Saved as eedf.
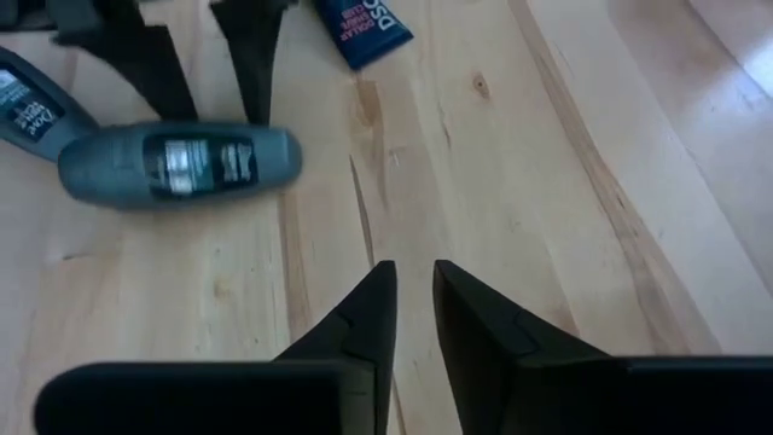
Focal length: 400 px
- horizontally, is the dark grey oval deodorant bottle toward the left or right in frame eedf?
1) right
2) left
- 2
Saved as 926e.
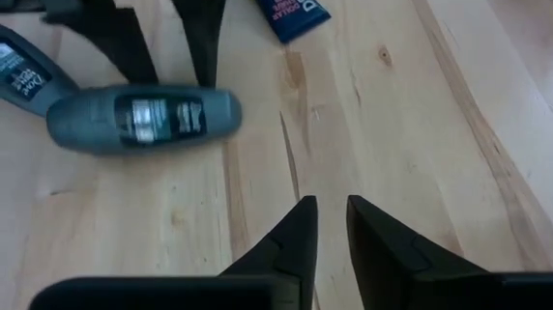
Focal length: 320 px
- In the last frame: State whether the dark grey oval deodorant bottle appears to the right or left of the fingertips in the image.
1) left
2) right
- 1
